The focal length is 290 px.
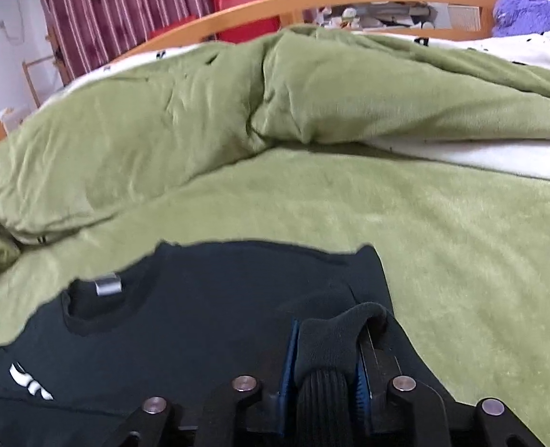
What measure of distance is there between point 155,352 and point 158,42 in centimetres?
76.8

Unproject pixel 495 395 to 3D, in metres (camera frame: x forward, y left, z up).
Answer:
(0.110, -0.123, -0.096)

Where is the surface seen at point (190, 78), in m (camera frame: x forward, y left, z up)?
(0.469, 0.159, 0.260)

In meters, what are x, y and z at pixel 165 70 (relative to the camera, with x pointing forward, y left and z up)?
(0.537, 0.242, 0.324)

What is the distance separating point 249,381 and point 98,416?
0.199 meters

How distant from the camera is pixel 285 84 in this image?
14.17 inches

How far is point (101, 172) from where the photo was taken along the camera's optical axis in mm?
431

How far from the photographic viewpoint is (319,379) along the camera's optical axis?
82 mm

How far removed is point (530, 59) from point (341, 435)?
1.750ft

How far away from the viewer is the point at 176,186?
1.335ft

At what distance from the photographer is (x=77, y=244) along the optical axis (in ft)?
1.345

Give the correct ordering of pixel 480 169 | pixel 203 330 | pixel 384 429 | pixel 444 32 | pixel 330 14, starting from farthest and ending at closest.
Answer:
1. pixel 330 14
2. pixel 444 32
3. pixel 480 169
4. pixel 203 330
5. pixel 384 429

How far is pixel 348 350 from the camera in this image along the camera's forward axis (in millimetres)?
92

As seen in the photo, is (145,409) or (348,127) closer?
(145,409)

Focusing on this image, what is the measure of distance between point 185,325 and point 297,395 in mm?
155

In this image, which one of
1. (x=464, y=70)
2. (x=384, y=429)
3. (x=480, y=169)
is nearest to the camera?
(x=384, y=429)

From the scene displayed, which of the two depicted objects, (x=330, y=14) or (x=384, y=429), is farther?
(x=330, y=14)

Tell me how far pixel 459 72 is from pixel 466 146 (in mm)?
126

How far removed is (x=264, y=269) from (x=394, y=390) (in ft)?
0.562

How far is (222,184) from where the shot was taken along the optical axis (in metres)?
0.375

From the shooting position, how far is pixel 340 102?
31.5cm

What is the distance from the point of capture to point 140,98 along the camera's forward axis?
0.481 m
